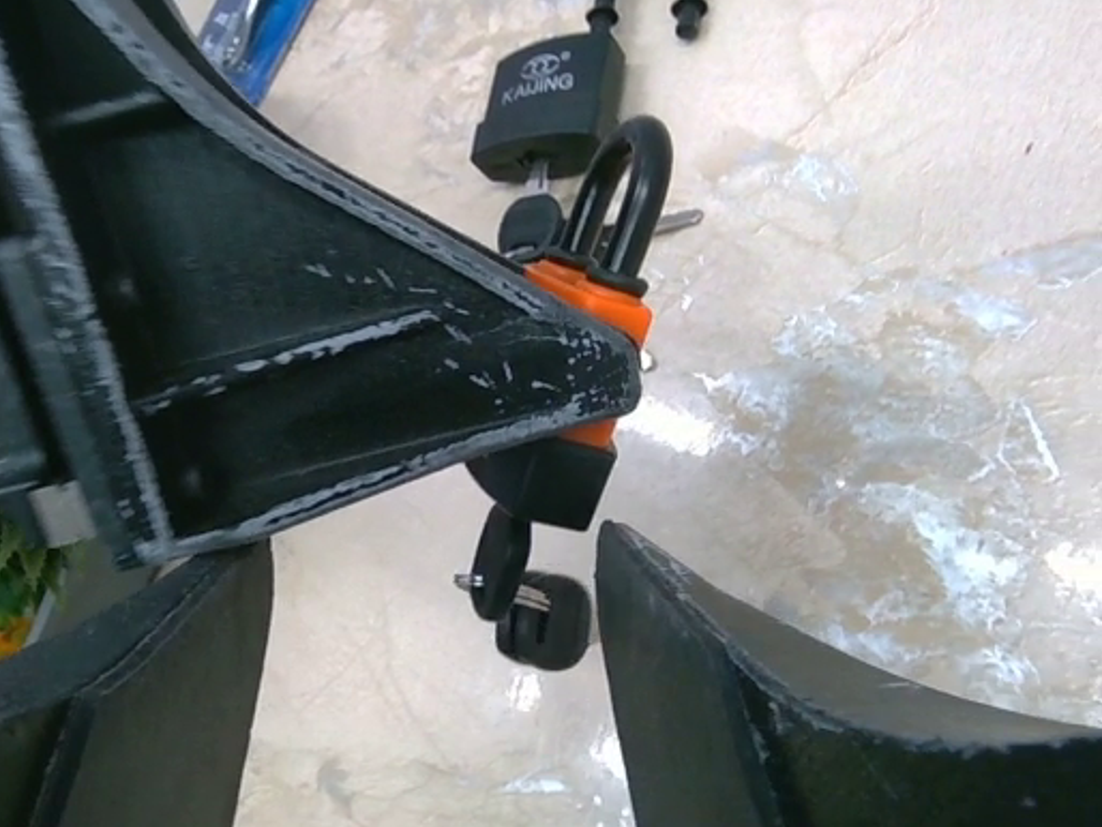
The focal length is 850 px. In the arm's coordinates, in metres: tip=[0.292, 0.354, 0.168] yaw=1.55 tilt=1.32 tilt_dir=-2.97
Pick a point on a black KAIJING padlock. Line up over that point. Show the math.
Black KAIJING padlock: at (556, 91)
Going straight down, the gripper lands at: (429, 542)
Error right in the picture ≈ -0.024 m (measured in the arm's xy plane; from this camera angle, the point appears right of the landing spot)
Error up in the picture ≈ 0.204 m
Picture right, in the arm's axes = (cos(yaw), sin(yaw)) = (cos(1.55), sin(1.55)) = (0.021, 1.000)
Picture up, in the arm's axes = (-sin(yaw), cos(yaw)) = (-1.000, 0.021)
Move = error right * picture right + error up * picture up = -0.024 * (0.021, 1.000) + 0.204 * (-1.000, 0.021) = (-0.205, -0.020) m
New position = tip + move = (0.292, 0.354) + (-0.205, -0.020) = (0.087, 0.334) m
Length of the move = sqrt((-0.205)^2 + (-0.020)^2) = 0.206 m
Lined up before the move (within 0.02 m)? 0.206 >= 0.02, so no
